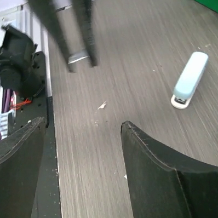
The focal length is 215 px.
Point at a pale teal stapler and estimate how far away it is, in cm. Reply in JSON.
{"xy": [190, 79], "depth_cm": 34.8}
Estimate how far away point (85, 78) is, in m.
0.460
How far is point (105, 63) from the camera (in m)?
0.466
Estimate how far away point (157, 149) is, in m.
0.090
